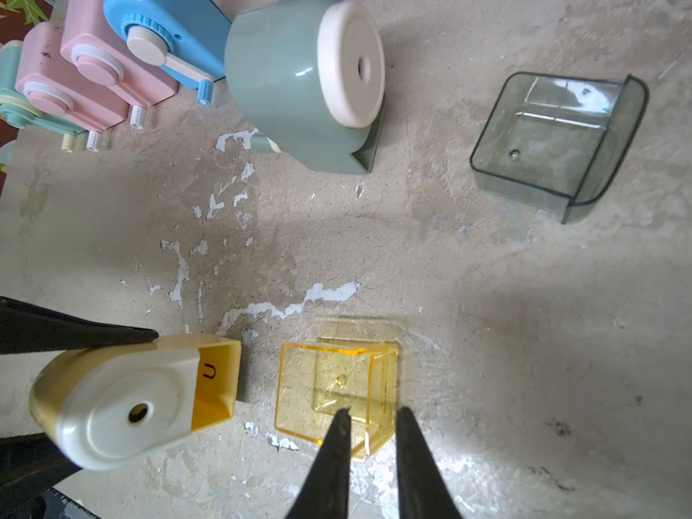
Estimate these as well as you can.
How much distance separates the camera from the surface at (612,408) (cm)? Just the number.
Answer:
11.7
How much distance separates the camera from the surface at (459,158) (cm)? Just the number.
Answer:
16.9
How much distance separates the camera from the surface at (645,36) (cm)? Just the number.
Answer:
13.3
How much distance separates the camera from the surface at (423,288) (cm)? Just the number.
Answer:
16.6
How much distance separates the camera from the surface at (446,235) (cm)? Just the number.
Answer:
16.5
How much distance separates the camera from the surface at (629,153) (cm)? Just the number.
Answer:
12.9
Can you estimate how far the surface at (423,288) is from the surface at (612,408) (cm)? Just the number.
Answer:
9.7
Let me know the depth of the surface at (690,399). Use cm. Just the number.
Answer:
10.6
